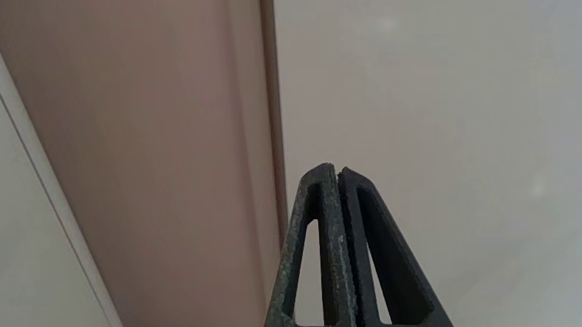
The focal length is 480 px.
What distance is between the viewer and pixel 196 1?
548mm

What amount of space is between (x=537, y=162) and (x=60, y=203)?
0.614 metres

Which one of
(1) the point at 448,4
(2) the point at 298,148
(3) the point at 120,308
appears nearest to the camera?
(1) the point at 448,4

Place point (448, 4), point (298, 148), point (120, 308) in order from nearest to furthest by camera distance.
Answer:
point (448, 4) → point (298, 148) → point (120, 308)

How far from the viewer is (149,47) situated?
0.581m

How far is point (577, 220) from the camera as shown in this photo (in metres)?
0.669

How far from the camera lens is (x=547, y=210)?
0.660 m

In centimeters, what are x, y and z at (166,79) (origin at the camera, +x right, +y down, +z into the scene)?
(-15.4, -10.4, 60.4)

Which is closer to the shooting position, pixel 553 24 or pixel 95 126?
pixel 553 24

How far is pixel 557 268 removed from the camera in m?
0.728

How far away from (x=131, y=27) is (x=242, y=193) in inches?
10.56

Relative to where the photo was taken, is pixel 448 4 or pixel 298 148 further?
pixel 298 148

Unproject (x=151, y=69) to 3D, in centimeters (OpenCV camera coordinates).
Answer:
(-17.2, -11.5, 59.8)

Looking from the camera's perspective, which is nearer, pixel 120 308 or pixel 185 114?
pixel 185 114

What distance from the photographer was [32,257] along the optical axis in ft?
1.785

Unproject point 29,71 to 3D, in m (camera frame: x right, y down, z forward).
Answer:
(-0.327, -0.115, 0.606)

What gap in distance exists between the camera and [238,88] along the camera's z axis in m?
0.592

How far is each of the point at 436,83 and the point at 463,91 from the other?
0.035 m

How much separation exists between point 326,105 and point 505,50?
20.5 centimetres

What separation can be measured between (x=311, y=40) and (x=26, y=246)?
0.395 meters

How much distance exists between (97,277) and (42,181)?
0.653 feet

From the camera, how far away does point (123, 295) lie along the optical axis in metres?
0.870

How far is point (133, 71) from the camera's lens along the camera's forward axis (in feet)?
1.968
